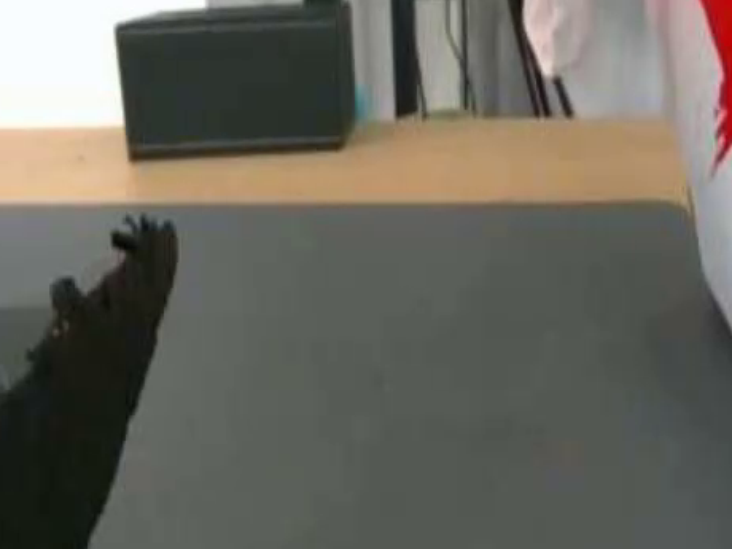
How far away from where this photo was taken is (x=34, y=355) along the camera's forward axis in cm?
9.7

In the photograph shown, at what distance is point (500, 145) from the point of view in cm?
71.9

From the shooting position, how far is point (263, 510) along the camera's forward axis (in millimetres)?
305

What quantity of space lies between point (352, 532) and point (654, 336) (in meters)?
0.185

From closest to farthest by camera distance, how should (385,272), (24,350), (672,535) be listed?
(24,350)
(672,535)
(385,272)

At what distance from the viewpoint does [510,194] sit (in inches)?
23.51

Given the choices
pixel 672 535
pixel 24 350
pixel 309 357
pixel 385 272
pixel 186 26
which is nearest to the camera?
pixel 24 350

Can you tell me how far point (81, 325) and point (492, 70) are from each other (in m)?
2.765

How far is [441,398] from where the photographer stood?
0.361 metres

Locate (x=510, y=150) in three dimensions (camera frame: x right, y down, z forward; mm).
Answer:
(135, -86, 706)

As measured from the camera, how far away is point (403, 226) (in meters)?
0.554

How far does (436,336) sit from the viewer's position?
1.347 feet

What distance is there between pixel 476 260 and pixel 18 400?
0.416 m

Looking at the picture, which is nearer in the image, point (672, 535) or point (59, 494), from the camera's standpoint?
point (59, 494)

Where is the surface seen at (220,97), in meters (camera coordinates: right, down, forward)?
(-0.129, -0.121, 0.718)

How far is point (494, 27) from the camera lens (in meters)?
2.771

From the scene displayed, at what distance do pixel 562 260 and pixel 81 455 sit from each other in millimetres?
409

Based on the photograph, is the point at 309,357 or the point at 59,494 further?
the point at 309,357

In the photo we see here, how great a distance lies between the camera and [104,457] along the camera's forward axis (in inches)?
4.35

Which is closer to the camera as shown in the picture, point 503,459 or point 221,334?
point 503,459

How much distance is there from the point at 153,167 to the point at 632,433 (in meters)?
0.521

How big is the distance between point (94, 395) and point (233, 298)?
1.203 ft

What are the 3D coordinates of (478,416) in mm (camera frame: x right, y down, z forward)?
(51, 47, 344)
